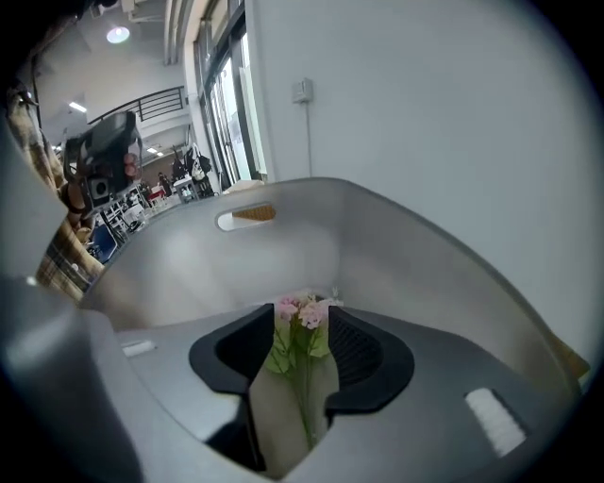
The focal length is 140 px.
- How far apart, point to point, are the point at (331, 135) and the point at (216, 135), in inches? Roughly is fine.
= 126
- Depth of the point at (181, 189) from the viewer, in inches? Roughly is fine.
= 105
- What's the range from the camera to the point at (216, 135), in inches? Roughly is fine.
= 92
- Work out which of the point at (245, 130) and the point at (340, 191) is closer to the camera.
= point at (340, 191)
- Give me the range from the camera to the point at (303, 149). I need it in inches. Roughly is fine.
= 22
